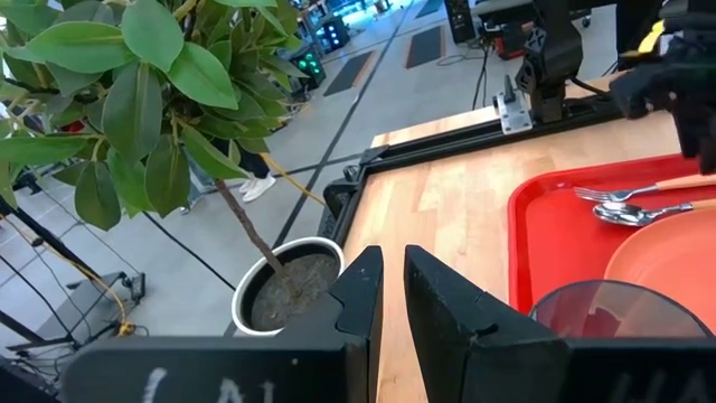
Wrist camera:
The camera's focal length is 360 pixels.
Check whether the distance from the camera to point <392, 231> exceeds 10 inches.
Yes

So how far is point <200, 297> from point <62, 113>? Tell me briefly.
It's about 85.5 inches.

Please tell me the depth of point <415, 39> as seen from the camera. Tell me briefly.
191.8 inches.

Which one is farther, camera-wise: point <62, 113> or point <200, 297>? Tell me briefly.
Point <200, 297> is deeper.

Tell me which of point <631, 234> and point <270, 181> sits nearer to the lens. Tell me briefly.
Closer: point <631, 234>

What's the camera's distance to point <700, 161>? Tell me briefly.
It's 15.0 inches away.

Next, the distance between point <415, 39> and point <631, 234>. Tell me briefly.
It's about 197.2 inches.

